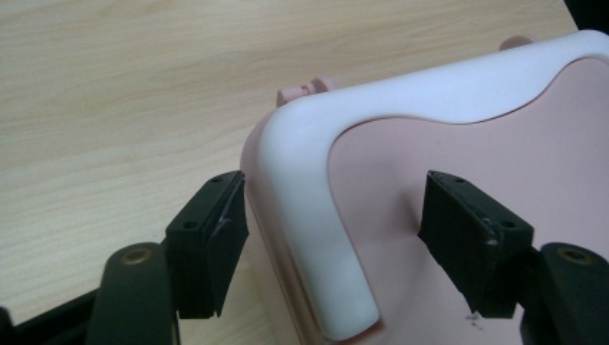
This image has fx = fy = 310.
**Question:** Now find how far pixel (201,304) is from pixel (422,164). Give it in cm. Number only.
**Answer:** 8.2

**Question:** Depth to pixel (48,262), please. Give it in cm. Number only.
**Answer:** 20.0

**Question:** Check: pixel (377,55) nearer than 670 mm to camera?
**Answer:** Yes

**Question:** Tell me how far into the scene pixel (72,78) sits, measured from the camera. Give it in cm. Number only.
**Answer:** 22.8

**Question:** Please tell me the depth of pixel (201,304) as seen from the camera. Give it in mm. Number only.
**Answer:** 73

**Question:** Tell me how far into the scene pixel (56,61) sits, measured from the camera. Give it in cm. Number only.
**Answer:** 22.7

